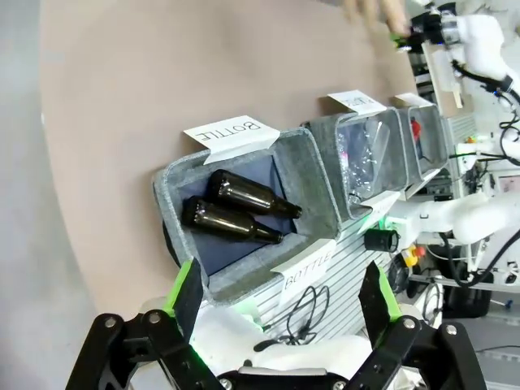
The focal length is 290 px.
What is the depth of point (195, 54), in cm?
49.1
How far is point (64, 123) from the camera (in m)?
0.36
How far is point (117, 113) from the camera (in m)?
0.41
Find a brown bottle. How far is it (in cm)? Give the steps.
Location: (230, 188)
Opposite edges: (251, 211), (258, 184)
Size in pixels = √((258 − 251)² + (211 − 184)²) = 28 px
Actual size ≈ 5.1 cm
Depth = focal length × actual size / size in pixels = 290 × 5.1 / 28 = 52.8 cm
